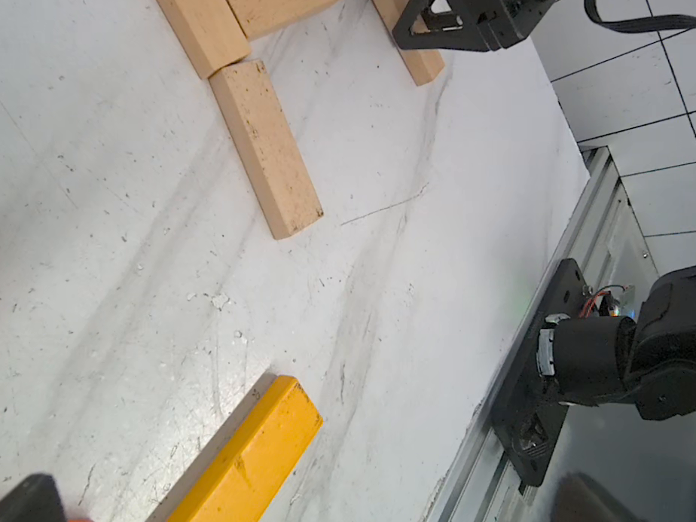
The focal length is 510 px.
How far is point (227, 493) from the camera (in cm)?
21.8
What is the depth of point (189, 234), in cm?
24.5
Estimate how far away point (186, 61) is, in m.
0.263
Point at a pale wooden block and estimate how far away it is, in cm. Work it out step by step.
Location: (242, 89)
Edges: (233, 65), (300, 229)
Size in the image = √((300 − 233)² + (229 − 65)²) = 177 px
Physical size ≈ 8.8 cm
Distance = focal length × physical size / size in the image = 510 × 8.8 / 177 = 25.4 cm
